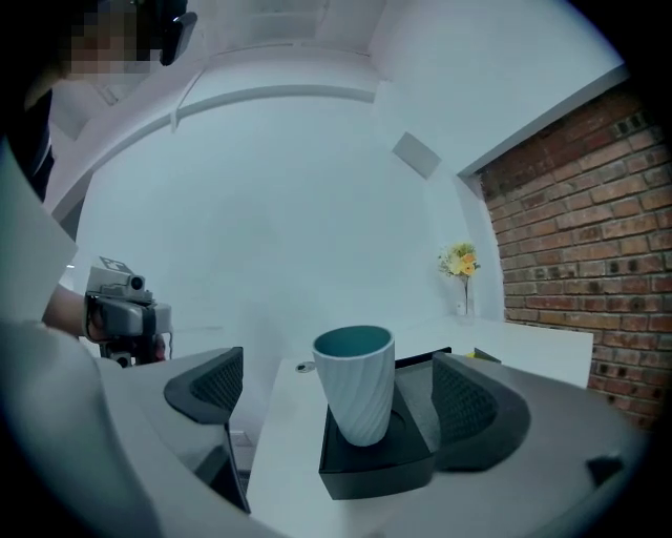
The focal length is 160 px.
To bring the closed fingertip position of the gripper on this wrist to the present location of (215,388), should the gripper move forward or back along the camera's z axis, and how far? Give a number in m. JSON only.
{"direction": "back", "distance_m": 0.062}

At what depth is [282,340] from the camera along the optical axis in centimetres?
51.2

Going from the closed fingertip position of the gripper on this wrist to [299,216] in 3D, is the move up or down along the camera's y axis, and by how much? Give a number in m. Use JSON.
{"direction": "up", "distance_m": 0.249}

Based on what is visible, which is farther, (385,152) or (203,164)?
(385,152)

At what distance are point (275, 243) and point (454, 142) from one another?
90.7 centimetres

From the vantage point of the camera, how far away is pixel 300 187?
56.7 centimetres

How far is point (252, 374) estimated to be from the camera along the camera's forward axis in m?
0.476

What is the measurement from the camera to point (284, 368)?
0.455 meters

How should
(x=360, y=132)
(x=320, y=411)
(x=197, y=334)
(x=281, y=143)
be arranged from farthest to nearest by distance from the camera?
(x=360, y=132) → (x=281, y=143) → (x=197, y=334) → (x=320, y=411)

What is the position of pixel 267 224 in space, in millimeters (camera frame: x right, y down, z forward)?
(-250, -166, 533)

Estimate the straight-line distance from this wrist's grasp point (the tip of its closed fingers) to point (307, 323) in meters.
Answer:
0.457

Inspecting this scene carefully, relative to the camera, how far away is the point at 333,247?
57.3cm

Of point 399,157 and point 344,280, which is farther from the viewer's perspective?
point 399,157

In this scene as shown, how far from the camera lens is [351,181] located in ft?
2.003

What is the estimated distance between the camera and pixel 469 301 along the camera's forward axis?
503 millimetres

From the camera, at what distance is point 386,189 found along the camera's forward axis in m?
0.641

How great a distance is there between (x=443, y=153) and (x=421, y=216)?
0.341m

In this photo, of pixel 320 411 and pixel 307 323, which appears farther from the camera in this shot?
pixel 307 323

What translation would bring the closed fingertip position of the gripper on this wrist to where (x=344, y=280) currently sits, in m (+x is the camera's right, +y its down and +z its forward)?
(0.037, -0.018, 0.465)

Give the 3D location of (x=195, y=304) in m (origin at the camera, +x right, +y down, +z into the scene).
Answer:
(-0.511, 0.123, 0.459)

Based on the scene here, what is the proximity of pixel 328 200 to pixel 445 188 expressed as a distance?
53.6cm

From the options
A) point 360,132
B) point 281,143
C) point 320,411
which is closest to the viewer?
point 320,411

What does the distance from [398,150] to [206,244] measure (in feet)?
3.068

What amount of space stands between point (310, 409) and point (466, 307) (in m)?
0.621

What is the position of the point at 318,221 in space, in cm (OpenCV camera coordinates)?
(-6.6, -18.2, 57.0)

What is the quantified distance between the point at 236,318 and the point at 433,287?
0.802 metres

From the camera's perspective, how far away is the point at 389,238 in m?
0.620
